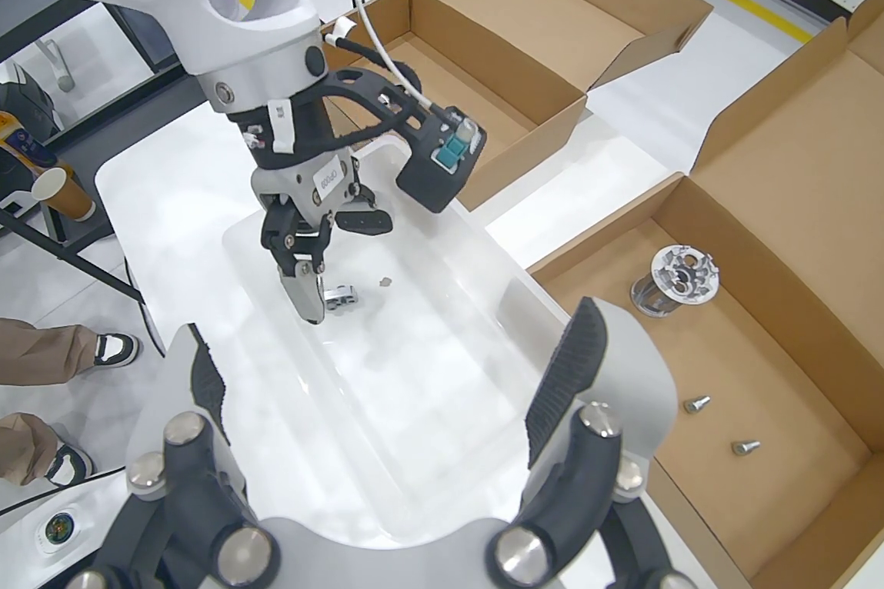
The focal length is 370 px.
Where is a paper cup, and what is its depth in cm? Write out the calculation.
Position in the image: (61, 191)
Edge pixels: (41, 175), (85, 219)
Span in pixels = √((85 - 41)² + (219 - 175)²) = 62 px
Physical span ≈ 11.8 cm
Depth = focal length · physical span / span in pixels = 370 · 11.8 / 62 = 70.4 cm
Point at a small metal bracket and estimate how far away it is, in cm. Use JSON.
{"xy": [342, 299], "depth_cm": 38.4}
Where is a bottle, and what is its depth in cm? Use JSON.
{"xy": [7, 135], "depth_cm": 68.1}
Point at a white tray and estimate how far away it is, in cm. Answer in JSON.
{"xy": [513, 281], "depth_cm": 30.5}
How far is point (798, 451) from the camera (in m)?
0.300
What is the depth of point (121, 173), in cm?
49.1
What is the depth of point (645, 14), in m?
0.464
